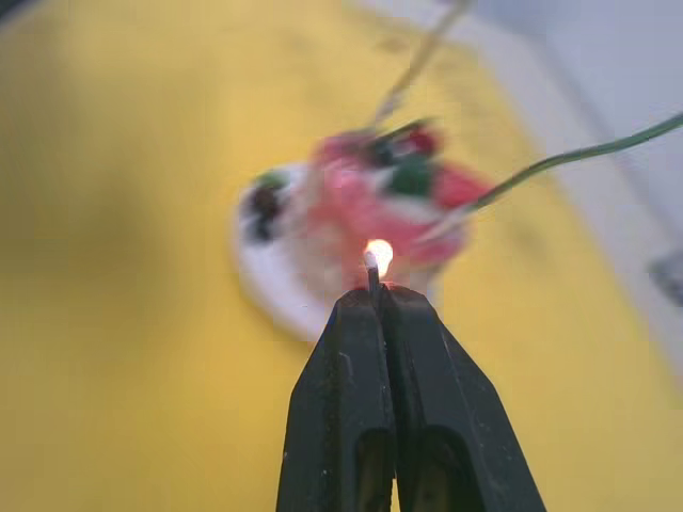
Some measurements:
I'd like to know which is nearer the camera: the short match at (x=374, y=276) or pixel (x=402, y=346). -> pixel (x=402, y=346)
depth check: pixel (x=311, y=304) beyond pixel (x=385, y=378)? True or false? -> true
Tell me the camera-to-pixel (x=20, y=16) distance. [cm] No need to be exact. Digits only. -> 24
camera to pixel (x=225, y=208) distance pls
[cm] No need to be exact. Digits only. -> 22
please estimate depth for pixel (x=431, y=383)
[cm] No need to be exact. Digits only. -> 7
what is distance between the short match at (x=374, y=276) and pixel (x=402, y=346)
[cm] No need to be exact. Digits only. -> 3
